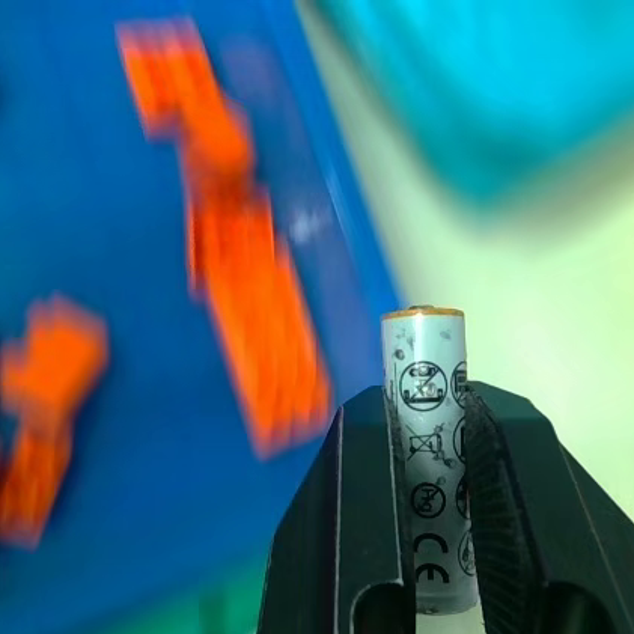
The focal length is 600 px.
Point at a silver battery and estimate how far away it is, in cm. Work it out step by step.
Pixel: (425, 345)
Endpoints: (422, 307), (436, 614)
Size in the image = √((436 − 422)² + (614 − 307)²) = 307 px
Real size ≈ 4.7 cm
Distance from the camera = focal length × real size / size in the image = 600 × 4.7 / 307 = 9.2 cm
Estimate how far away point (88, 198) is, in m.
0.21
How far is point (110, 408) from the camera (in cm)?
19.4
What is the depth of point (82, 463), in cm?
18.7
